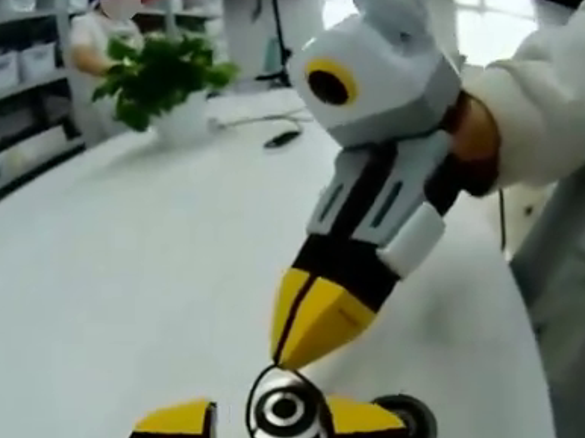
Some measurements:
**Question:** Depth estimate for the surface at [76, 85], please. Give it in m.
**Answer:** 1.79 meters

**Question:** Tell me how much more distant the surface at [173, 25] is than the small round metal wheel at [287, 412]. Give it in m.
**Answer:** 2.73 meters

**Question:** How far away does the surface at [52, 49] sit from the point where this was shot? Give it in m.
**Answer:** 1.55 meters

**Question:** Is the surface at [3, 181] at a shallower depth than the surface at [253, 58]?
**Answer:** yes

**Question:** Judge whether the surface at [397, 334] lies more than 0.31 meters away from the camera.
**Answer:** no

